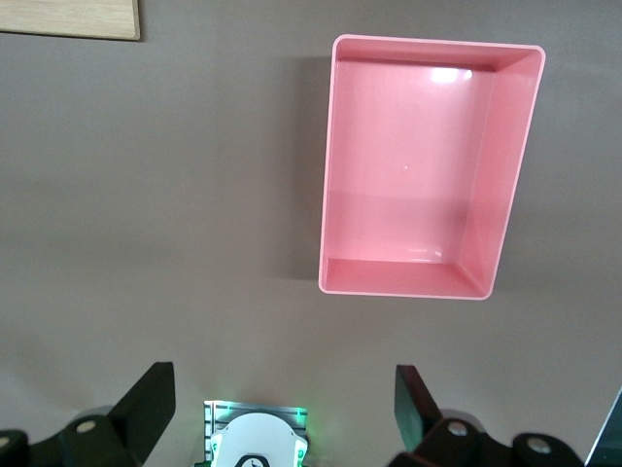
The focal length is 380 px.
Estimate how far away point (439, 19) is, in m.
0.49
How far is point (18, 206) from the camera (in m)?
0.58
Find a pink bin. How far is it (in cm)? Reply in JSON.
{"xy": [418, 166], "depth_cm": 55.5}
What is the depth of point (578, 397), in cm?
69.0
